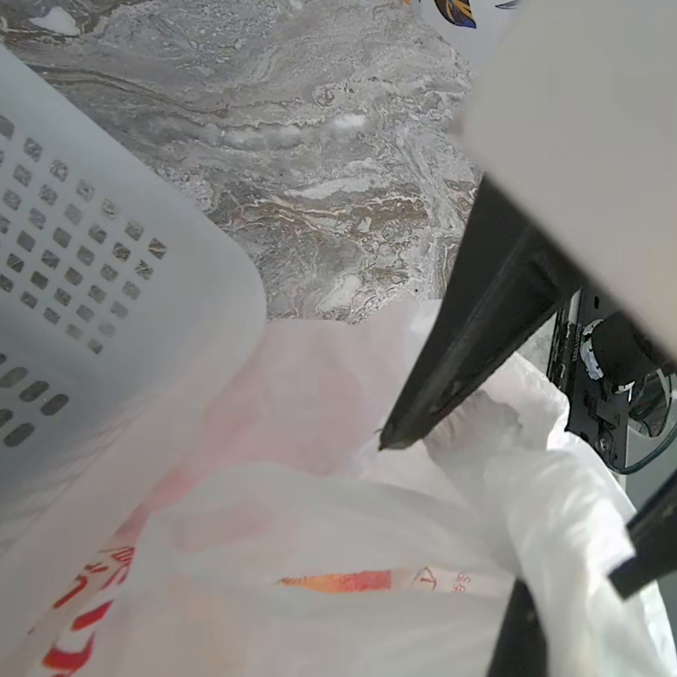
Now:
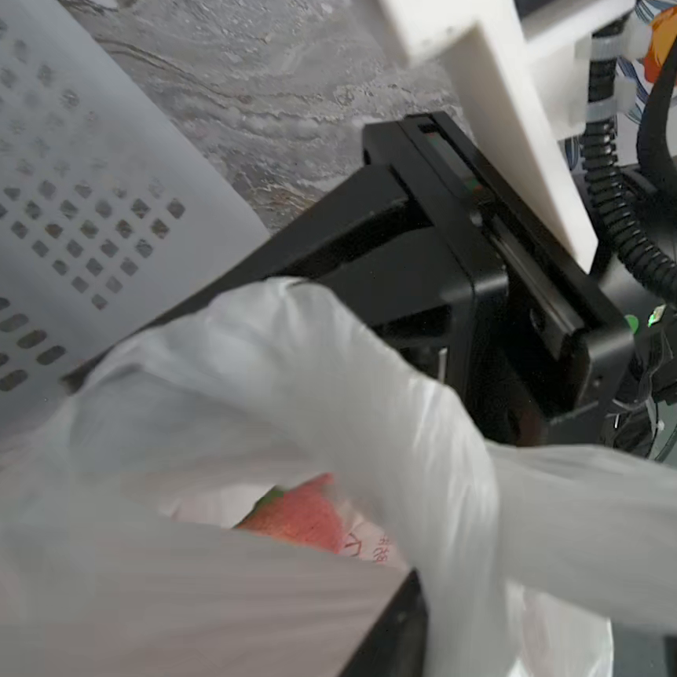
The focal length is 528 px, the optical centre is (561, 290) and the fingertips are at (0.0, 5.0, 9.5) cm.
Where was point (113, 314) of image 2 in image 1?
[110, 356]
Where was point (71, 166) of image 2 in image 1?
[50, 218]
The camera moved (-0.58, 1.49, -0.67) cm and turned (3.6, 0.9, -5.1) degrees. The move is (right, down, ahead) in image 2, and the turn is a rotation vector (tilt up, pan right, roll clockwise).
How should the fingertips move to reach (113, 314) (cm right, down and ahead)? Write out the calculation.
Match in image 1: (110, 356)
Lens distortion: small
Without the rotation = (110, 356) rotated by (-3.6, -0.9, 5.1) degrees = (86, 349)
Shift in y = 349 - 314 = 35 px
Pixels from centre = 349 - 290 = 59 px
Depth = (focal length * move down - pixels from centre * move ahead) / shift = (528 * 1.49 - 59 * (-0.67)) / 35 = (786.72 - (-39.53)) / 35 = 826.25 / 35 = 23.6 cm
Right of the camera = (x - centre x) * depth / focal length = (113 - 561) * 23.6 / 528 = -20.0 cm
Down from the camera = (y - centre y) * depth / focal length = (314 - 290) * 23.6 / 528 = 1.1 cm
Offset = (right, down, depth) - fingertips = (-20.0, 1.1, 23.6) - (0.0, 5.0, 9.5) = (-20.0, -3.9, 14.1) cm
Between the fingers? no
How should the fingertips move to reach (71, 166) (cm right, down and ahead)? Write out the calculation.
Match in image 1: (50, 218)
Lens distortion: small, but non-square pixels can throw off triangulation
Depth ~ 21.7 cm
Right of the camera ~ -20.1 cm
Down from the camera ~ -4.8 cm
Offset = (right, down, depth) - fingertips = (-20.1, -4.8, 21.7) - (0.0, 5.0, 9.5) = (-20.1, -9.8, 12.2) cm
Between the fingers? no
